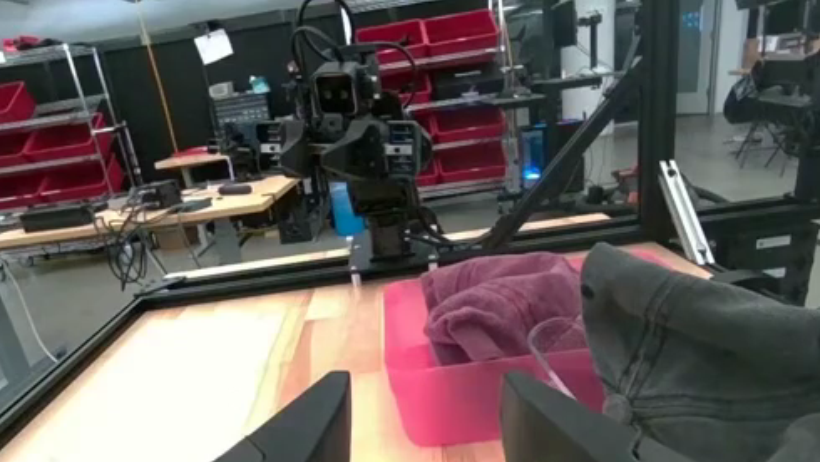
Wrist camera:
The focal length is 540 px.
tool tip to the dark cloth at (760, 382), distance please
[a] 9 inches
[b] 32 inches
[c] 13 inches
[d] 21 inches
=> a
